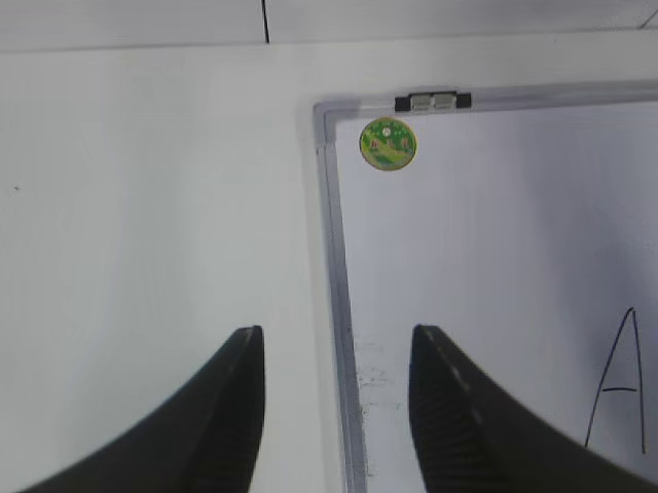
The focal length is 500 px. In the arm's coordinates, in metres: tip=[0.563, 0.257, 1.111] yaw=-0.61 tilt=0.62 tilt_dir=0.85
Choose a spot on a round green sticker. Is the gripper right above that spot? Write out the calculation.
Round green sticker: pixel (388, 142)
Going straight down, the gripper lands at: (303, 362)
Gap right in the image ~ 0.075 m
Gap up in the image ~ 0.201 m
Image right, in the arm's axes = (cos(yaw), sin(yaw)) = (cos(-0.61), sin(-0.61)) = (0.820, -0.573)
Image up, in the arm's axes = (-sin(yaw), cos(yaw)) = (0.573, 0.820)
Move = gap right * image right + gap up * image up = 0.075 * (0.820, -0.573) + 0.201 * (0.573, 0.820) = (0.177, 0.122) m
New position = tip + move = (0.563, 0.257) + (0.177, 0.122) = (0.740, 0.379) m
Distance to move = sqrt(0.177**2 + 0.122**2) = 0.215 m
Lined up (within 0.02 m)? 0.215 >= 0.02, so no
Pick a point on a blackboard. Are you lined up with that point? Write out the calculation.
Blackboard: pixel (483, 248)
Going straight down, the gripper lands at: (303, 362)
Gap right in the image ~ 0.159 m
Gap up in the image ~ 0.102 m
Image right, in the arm's axes = (cos(yaw), sin(yaw)) = (cos(-0.61), sin(-0.61)) = (0.820, -0.573)
Image up, in the arm's axes = (-sin(yaw), cos(yaw)) = (0.573, 0.820)
Move = gap right * image right + gap up * image up = 0.159 * (0.820, -0.573) + 0.102 * (0.573, 0.820) = (0.189, -0.007) m
New position = tip + move = (0.563, 0.257) + (0.189, -0.007) = (0.752, 0.250) m
Distance to move = sqrt(0.189**2 + (-0.007)**2) = 0.189 m
Lined up (within 0.02 m)? 0.189 >= 0.02, so no
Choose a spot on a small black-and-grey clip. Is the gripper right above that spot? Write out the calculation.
Small black-and-grey clip: pixel (432, 101)
Going straight down, the gripper lands at: (303, 362)
Gap right in the image ~ 0.117 m
Gap up in the image ~ 0.244 m
Image right, in the arm's axes = (cos(yaw), sin(yaw)) = (cos(-0.61), sin(-0.61)) = (0.820, -0.573)
Image up, in the arm's axes = (-sin(yaw), cos(yaw)) = (0.573, 0.820)
Move = gap right * image right + gap up * image up = 0.117 * (0.820, -0.573) + 0.244 * (0.573, 0.820) = (0.236, 0.133) m
New position = tip + move = (0.563, 0.257) + (0.236, 0.133) = (0.799, 0.390) m
Distance to move = sqrt(0.236**2 + 0.133**2) = 0.271 m
Lined up (within 0.02 m)? 0.271 >= 0.02, so no
